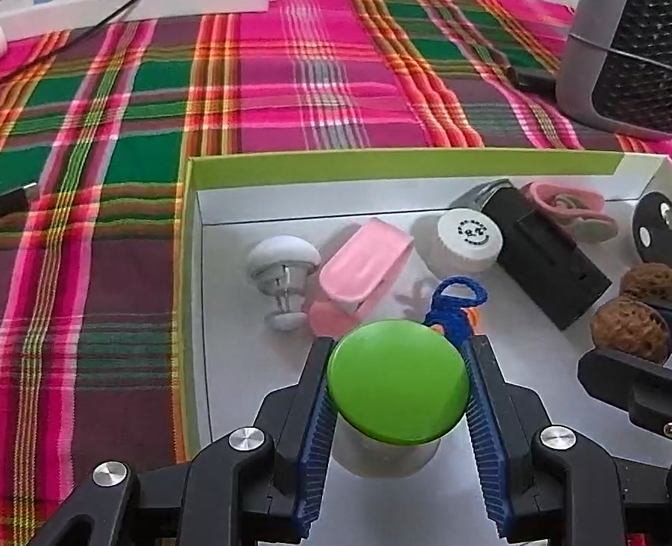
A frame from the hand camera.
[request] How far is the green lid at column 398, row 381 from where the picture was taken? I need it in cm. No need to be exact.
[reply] 10
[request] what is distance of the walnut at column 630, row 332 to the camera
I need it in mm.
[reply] 122
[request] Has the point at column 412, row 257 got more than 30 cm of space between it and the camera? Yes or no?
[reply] No
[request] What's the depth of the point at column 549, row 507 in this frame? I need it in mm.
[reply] 64
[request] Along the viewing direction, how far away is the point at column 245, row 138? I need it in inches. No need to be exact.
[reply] 9
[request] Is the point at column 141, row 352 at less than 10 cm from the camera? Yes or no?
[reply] No
